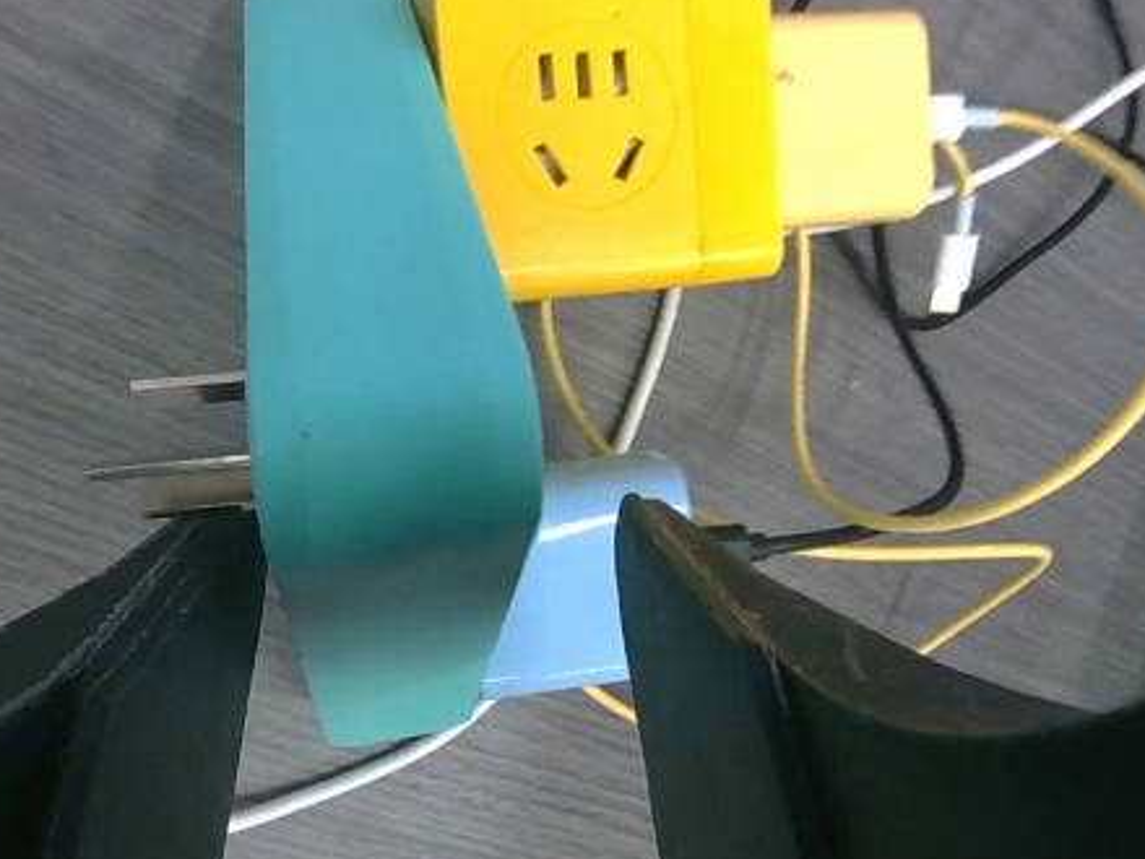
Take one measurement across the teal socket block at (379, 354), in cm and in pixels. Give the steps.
True size ≈ 3.1 cm
Edge pixels: (248, 367), (520, 342)
Apparent size = sqrt((520 - 248)^2 + (367 - 342)^2) = 273 px
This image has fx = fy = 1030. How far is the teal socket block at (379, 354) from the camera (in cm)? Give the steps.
Depth = focal length * true size / apparent size = 1030 * 3.1 / 273 = 11.7 cm
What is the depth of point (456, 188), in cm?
13.8
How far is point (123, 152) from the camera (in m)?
0.201
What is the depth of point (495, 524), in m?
0.112
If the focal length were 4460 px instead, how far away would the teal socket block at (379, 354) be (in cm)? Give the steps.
Depth = focal length * true size / apparent size = 4460 * 3.1 / 273 = 50.6 cm
